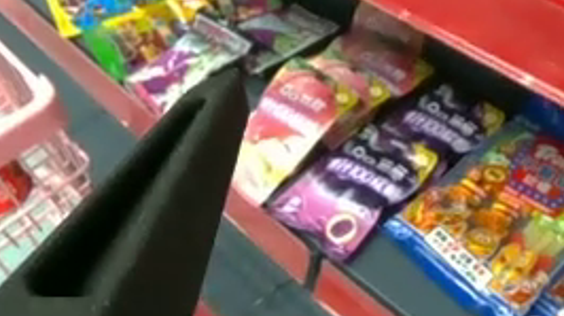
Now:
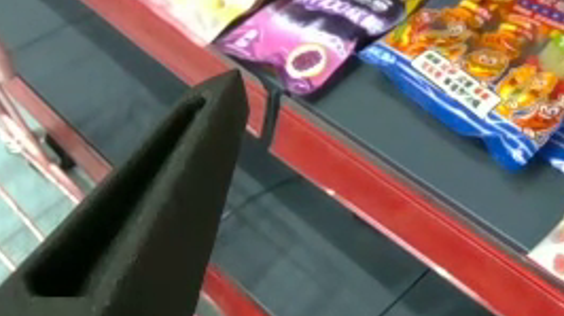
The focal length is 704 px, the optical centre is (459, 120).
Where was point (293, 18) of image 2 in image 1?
[329, 187]
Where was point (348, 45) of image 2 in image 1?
[374, 214]
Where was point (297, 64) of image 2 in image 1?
[334, 231]
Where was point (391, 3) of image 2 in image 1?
[406, 171]
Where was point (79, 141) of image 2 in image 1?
hidden
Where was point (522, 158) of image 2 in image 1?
out of view
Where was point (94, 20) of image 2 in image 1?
hidden
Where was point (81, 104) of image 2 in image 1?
hidden
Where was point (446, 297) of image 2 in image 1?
out of view
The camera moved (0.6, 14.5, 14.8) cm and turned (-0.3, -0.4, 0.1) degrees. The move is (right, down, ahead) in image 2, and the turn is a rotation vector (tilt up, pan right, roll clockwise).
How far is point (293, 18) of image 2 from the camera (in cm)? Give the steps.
Match in image 1: (329, 187)
Lens distortion: small
Corrected for the turn = (329, 187) rotated by (0.3, 0.4, -0.1) degrees = (334, 183)
Shift in y = 183 - 18 = 165 px
Pixels from centre = 183 - 120 = 63 px
Depth = (focal length · move down - pixels from centre · move ahead) / shift = (704 · 14.5 - 63 · 14.8) / 165 = (10208 - 932.4) / 165 = 9275.6 / 165 = 56.2 cm
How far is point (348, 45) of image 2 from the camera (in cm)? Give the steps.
Match in image 1: (374, 214)
Lens distortion: small
Corrected for the turn = (374, 214) rotated by (0.3, 0.4, -0.1) degrees = (379, 210)
Shift in y = 210 - 45 = 165 px
Pixels from centre = 210 - 120 = 90 px
Depth = (focal length · move down - pixels from centre · move ahead) / shift = (704 · 14.5 - 90 · 14.8) / 165 = (10208 - 1332) / 165 = 8876 / 165 = 53.8 cm
